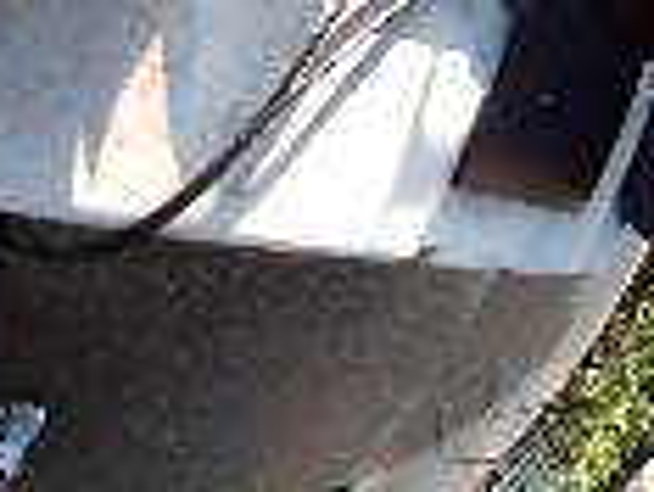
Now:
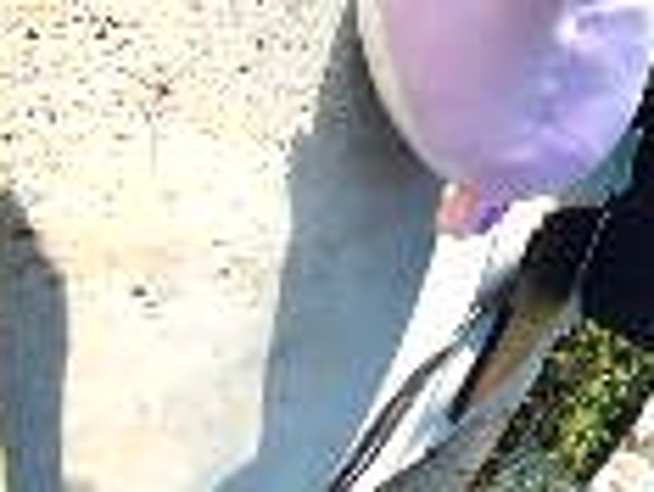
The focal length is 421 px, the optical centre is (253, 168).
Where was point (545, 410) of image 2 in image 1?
[563, 427]
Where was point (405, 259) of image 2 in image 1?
out of view
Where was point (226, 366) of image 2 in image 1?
out of view
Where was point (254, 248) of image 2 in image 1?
out of view
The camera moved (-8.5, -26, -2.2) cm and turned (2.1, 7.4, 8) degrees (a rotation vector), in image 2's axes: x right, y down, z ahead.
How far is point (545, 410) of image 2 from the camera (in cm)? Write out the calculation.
Match in image 1: (563, 427)
Lens distortion: too large to triangulate
Estimated depth: about 331.2 cm
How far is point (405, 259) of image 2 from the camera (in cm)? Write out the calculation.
Match in image 1: out of view, so can't triangulate
Estimated depth: about 21.9 cm
